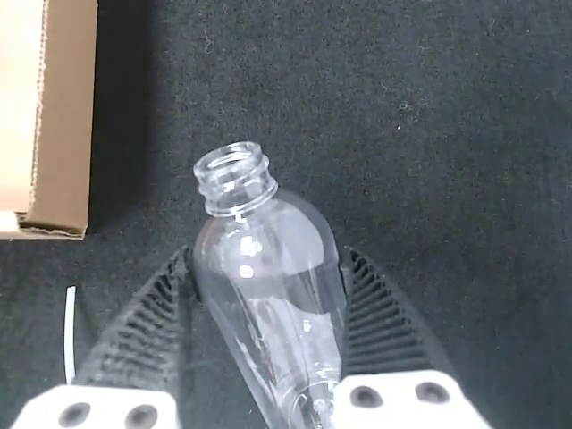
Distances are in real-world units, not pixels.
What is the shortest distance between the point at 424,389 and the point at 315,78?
0.150 m

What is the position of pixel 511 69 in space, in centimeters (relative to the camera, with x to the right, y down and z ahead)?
(11.1, -6.7, 19.5)

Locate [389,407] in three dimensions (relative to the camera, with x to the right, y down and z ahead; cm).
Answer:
(2.1, 3.8, 7.8)

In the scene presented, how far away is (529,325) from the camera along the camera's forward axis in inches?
7.17

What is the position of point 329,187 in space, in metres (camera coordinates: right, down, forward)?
(0.022, -0.010, 0.188)

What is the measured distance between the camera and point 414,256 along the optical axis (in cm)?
18.5

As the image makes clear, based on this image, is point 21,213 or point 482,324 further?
point 482,324

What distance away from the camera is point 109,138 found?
0.191 metres

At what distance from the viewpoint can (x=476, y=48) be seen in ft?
0.644

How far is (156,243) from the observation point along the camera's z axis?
0.608ft

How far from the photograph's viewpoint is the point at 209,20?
19.8 cm

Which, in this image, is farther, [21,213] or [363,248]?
[363,248]

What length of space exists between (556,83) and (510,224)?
0.240 feet

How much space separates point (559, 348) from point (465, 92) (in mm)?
124

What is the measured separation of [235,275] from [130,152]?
0.094m

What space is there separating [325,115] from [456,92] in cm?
6.3

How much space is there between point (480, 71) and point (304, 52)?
0.085m

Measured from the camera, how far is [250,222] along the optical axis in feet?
0.448

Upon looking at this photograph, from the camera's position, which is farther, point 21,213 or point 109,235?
point 109,235

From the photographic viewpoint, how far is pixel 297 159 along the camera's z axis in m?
0.190

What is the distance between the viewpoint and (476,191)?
0.618 ft
